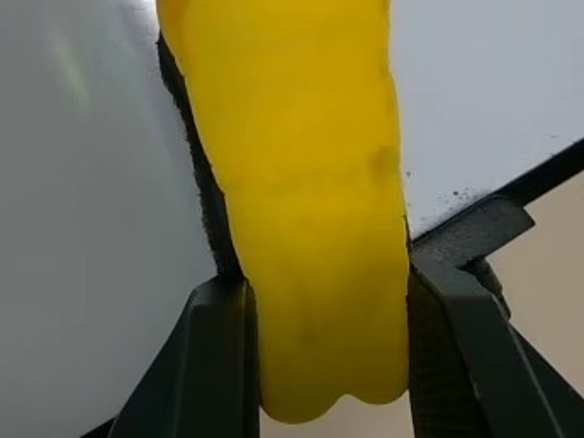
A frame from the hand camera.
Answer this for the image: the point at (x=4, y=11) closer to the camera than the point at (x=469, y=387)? nope
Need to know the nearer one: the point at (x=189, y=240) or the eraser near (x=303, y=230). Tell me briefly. That's the eraser near (x=303, y=230).
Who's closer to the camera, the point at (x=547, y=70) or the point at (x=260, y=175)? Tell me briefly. It's the point at (x=260, y=175).
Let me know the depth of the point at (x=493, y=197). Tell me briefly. It's roughly 12.6 cm from the lens.
